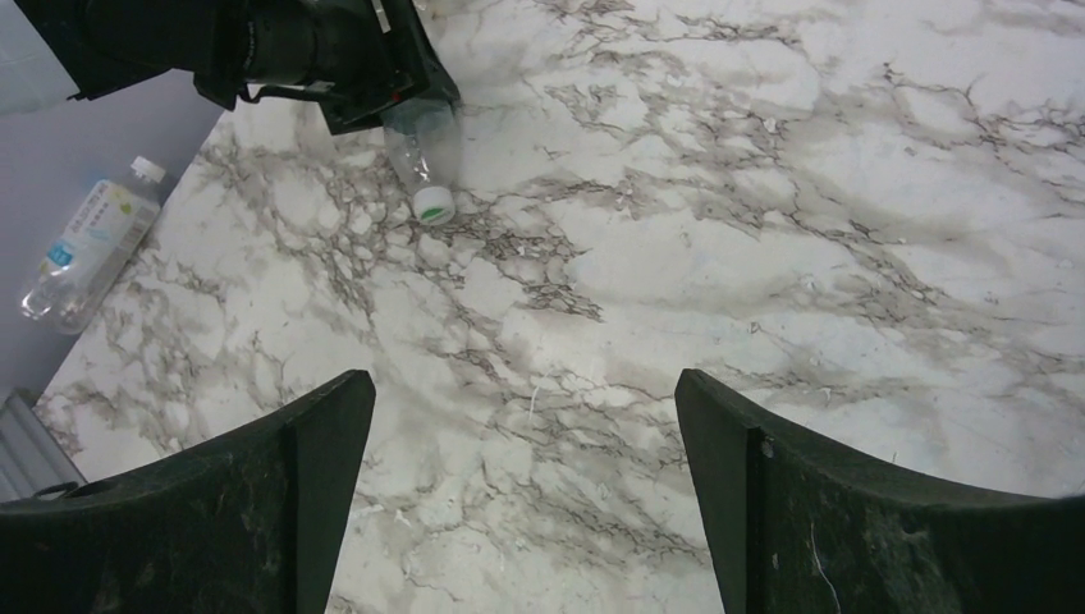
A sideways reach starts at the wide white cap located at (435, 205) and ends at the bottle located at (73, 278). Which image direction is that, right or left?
Left.
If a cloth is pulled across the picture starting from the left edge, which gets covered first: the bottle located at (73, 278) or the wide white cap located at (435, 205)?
The bottle.
